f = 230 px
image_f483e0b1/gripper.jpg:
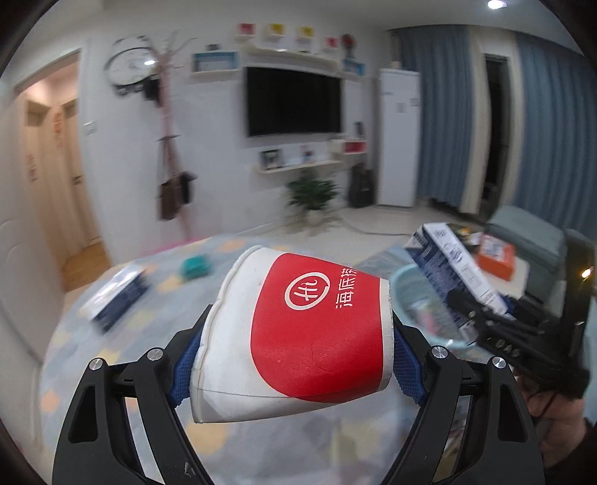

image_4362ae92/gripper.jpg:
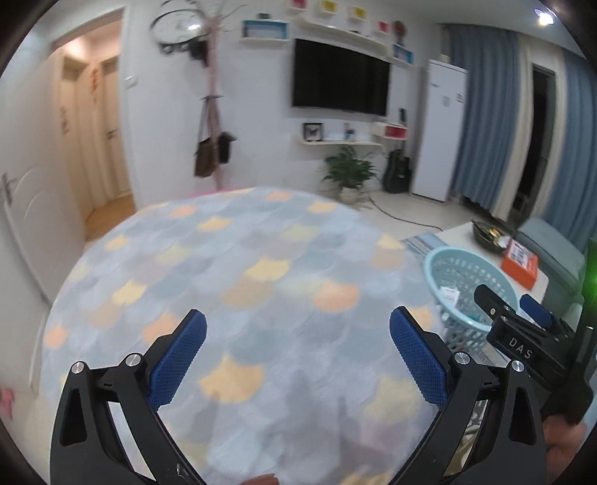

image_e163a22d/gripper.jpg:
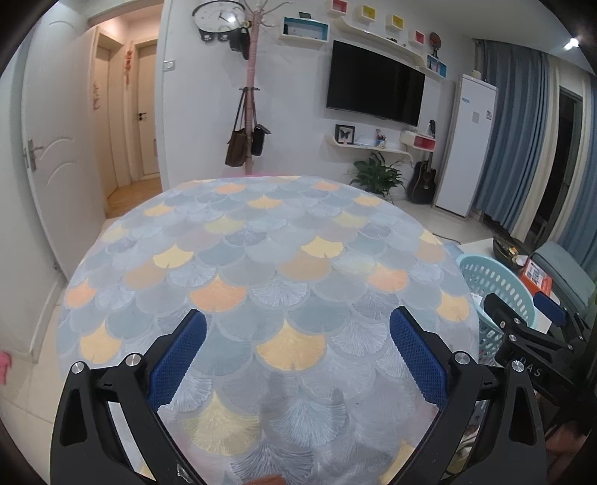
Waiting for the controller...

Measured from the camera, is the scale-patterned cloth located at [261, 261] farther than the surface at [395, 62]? No.
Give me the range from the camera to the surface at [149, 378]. 5.6 cm.
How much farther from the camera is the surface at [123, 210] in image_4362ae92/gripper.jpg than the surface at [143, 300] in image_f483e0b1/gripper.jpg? 179.7 cm.
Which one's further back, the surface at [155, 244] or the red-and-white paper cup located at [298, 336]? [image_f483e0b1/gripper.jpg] The surface at [155, 244].
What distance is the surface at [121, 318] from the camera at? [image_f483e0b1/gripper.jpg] 27.5 cm.
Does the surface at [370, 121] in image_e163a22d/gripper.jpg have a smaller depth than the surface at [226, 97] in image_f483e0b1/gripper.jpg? No.
